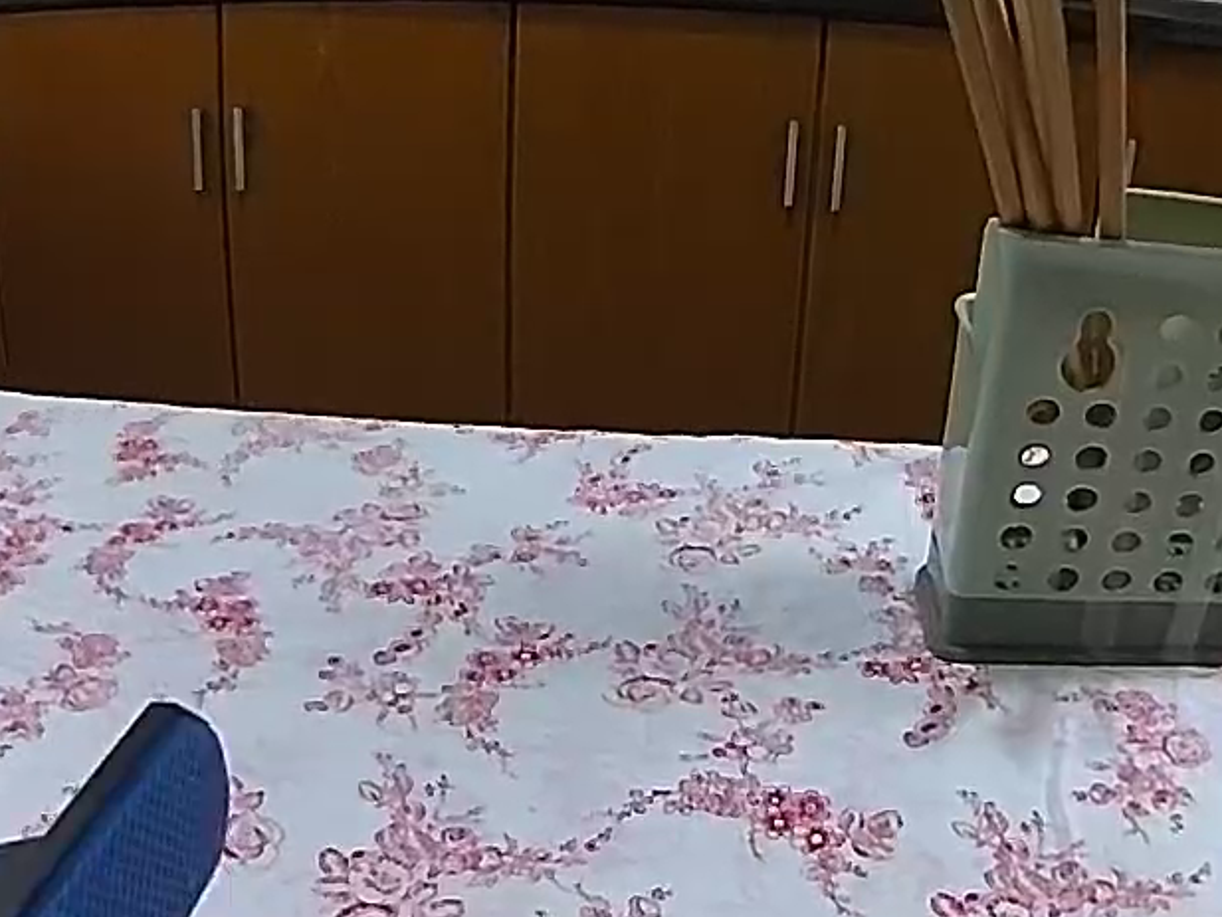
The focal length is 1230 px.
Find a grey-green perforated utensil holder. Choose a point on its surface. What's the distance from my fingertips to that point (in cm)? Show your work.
Where the fingertips would meet: pixel (732, 675), depth ≈ 13.1 cm
Grey-green perforated utensil holder: pixel (1161, 397), depth ≈ 35.0 cm
Ahead = object depth - fingertip depth = 35.0 - 13.1 = 21.9 cm
Right of the fingertips ≈ 12.7 cm
Down from the fingertips ≈ -2.3 cm
Total distance = sqrt(ahead^2 + right^2 + down^2) = sqrt(21.9^2 + 12.7^2 + (-2.3)^2) = 25.4 cm
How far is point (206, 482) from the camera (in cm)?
44.8
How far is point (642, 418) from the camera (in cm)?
163.7
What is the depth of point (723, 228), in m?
1.547
